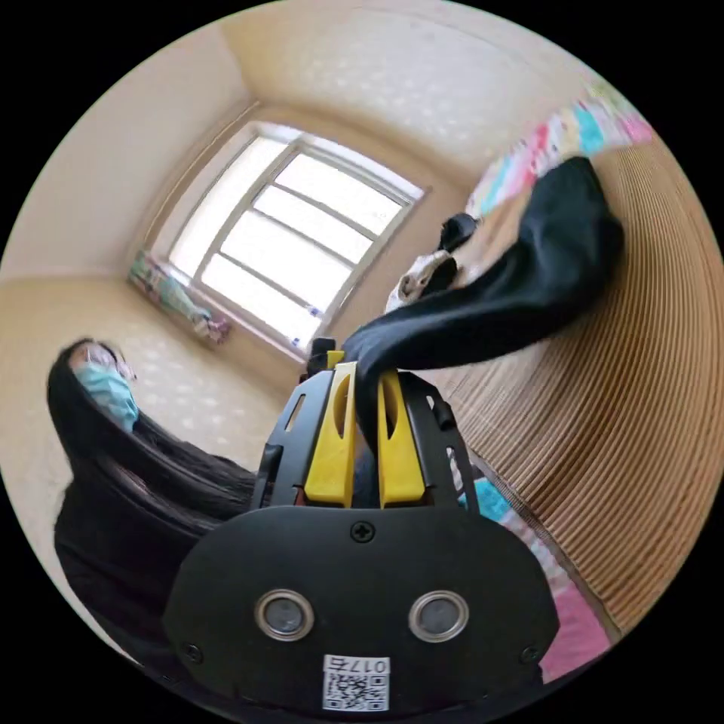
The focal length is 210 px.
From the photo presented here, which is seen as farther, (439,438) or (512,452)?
(512,452)

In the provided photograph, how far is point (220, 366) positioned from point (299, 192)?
1.704 meters

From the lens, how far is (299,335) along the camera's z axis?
180.6 centimetres

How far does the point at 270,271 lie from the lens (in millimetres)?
1679

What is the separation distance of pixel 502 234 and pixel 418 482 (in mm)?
748

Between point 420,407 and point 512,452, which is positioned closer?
point 420,407

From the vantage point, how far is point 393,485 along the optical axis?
6.1cm

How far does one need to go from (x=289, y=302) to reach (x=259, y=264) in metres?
0.484

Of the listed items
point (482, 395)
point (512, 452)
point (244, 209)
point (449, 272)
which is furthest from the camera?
point (244, 209)

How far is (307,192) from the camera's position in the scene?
59.60 inches

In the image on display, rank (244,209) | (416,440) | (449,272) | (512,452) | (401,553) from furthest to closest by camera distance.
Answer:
(244,209) → (449,272) → (512,452) → (416,440) → (401,553)

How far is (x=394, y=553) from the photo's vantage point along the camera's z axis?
0.129ft

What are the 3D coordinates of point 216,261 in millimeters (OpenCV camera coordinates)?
(-1446, -1050, 1608)

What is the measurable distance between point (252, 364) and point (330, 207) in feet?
5.148

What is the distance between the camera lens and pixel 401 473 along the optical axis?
6.4 centimetres

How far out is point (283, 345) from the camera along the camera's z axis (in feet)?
5.787

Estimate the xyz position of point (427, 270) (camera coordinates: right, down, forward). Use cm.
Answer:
(23.3, -36.2, 70.9)

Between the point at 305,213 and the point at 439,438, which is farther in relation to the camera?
the point at 305,213

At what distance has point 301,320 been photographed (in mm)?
1780

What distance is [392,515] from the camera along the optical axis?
0.048 m

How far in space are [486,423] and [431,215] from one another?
5.864 ft

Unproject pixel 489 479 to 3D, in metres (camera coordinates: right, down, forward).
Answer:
(0.153, 0.135, 0.214)

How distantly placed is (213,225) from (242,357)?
1454 millimetres
